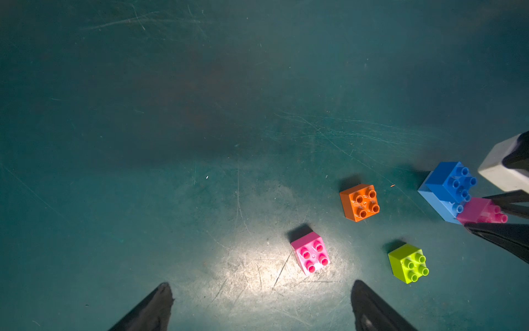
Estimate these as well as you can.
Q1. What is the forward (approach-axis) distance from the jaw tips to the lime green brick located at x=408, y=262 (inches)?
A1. Still 3.5 inches.

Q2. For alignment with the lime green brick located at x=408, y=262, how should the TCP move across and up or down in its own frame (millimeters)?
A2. To center the lime green brick located at x=408, y=262 on the tool axis, the gripper moves 173 millimeters to the right and 98 millimeters down.

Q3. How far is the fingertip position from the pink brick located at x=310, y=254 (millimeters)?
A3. About 115 millimeters from the pink brick located at x=310, y=254.

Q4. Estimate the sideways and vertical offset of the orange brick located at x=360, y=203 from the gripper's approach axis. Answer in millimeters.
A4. In the gripper frame, pointing the fingers straight at the orange brick located at x=360, y=203 calls for a shift of 107 millimeters to the right and 30 millimeters down.

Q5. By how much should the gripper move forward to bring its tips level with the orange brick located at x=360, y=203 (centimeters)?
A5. I'd say 10.4 centimeters.

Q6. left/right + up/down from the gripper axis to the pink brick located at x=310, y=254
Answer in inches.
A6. To center the pink brick located at x=310, y=254 on the tool axis, the gripper moves 2.0 inches to the right and 2.8 inches down.

